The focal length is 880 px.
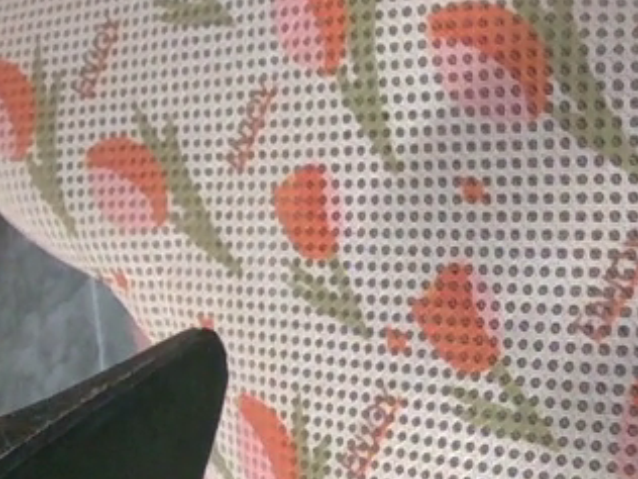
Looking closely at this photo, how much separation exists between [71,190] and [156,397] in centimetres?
12.8

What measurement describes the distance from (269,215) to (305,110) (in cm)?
2.6

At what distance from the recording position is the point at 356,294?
19.2 centimetres

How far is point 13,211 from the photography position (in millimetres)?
263

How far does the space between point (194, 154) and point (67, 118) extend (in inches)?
1.73

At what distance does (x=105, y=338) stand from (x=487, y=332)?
192 mm

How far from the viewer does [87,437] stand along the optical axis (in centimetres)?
10.9

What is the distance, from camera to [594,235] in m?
0.158

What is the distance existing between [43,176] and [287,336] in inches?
3.40

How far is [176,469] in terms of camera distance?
0.136 meters

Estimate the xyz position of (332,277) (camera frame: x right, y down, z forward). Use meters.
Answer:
(0.004, 0.008, 0.196)

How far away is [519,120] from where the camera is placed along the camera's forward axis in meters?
0.167

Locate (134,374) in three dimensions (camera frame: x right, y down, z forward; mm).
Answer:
(-24, 18, 126)

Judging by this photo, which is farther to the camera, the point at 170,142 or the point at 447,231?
the point at 170,142

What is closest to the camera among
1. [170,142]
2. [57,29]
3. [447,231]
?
[447,231]

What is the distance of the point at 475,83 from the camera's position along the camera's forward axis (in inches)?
6.75

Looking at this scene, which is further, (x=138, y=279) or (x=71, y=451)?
(x=138, y=279)

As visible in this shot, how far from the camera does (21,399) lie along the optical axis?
36.3 centimetres

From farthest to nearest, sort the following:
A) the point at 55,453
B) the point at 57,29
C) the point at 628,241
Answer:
the point at 57,29 → the point at 628,241 → the point at 55,453

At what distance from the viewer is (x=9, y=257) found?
0.366 m

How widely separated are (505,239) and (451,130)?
25mm

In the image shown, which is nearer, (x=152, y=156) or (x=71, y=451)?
(x=71, y=451)

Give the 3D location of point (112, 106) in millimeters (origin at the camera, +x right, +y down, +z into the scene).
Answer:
(-50, -34, 236)
